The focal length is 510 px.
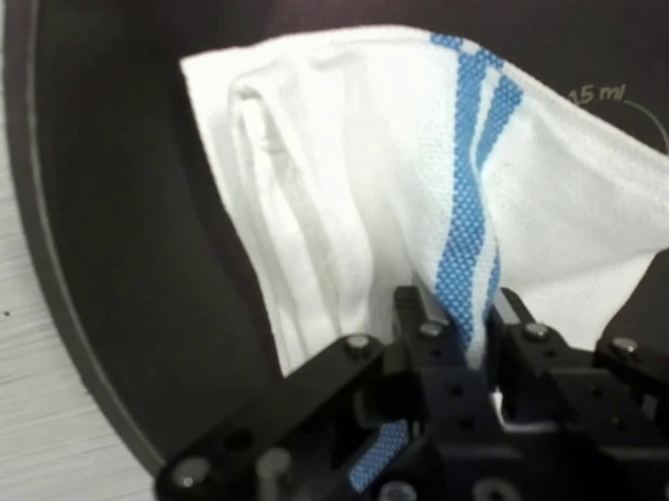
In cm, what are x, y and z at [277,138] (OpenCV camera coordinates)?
(-1.7, -3.3, 15.0)

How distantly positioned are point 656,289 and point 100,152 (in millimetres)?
192

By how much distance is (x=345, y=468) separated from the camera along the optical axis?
0.112 metres

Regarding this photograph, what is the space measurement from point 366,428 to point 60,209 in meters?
0.091

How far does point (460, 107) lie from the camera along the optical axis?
0.471 ft

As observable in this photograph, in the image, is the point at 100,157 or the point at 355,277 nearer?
the point at 100,157

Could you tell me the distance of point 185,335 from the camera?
0.170 meters

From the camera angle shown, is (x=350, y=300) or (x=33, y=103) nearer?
(x=33, y=103)

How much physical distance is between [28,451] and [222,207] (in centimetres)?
13.9

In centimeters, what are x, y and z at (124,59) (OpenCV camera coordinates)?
(-5.4, -5.0, 13.6)

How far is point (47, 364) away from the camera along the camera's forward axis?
0.663 feet

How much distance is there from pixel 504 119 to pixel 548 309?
70mm

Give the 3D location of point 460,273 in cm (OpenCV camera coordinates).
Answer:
(3.5, 0.6, 14.1)

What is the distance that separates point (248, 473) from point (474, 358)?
0.236 ft

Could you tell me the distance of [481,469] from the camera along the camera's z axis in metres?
0.075

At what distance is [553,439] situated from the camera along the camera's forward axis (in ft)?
0.308

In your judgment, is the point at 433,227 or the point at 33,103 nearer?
the point at 33,103

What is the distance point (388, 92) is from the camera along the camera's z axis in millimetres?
144

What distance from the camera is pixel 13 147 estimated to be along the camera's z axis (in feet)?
0.386

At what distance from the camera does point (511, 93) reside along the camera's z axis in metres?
0.150

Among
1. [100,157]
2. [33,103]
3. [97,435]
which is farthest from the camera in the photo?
[97,435]

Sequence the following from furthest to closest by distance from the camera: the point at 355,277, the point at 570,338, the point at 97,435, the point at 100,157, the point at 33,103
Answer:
1. the point at 97,435
2. the point at 570,338
3. the point at 355,277
4. the point at 100,157
5. the point at 33,103
